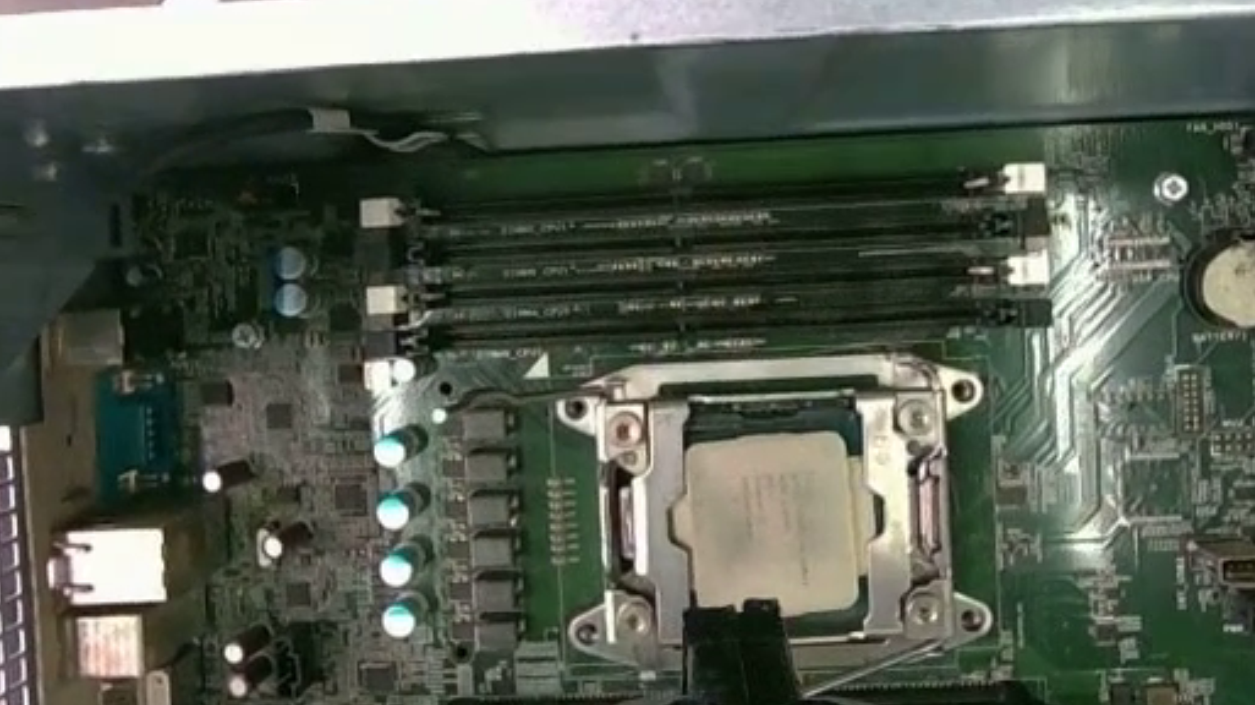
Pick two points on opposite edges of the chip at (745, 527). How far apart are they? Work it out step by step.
True size ≈ 4.1 cm
Edges: (679, 533), (852, 518)
Apparent size = √((852 - 679)² + (533 - 518)²) = 174 px
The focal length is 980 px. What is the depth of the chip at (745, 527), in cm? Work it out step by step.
Distance from the camera = focal length × true size / apparent size = 980 × 4.1 / 174 = 23.1 cm
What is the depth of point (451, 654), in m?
0.240
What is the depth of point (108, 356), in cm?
21.8
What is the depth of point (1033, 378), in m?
0.234
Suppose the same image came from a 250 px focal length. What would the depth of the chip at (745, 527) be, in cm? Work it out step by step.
Distance from the camera = focal length × true size / apparent size = 250 × 4.1 / 174 = 5.9 cm
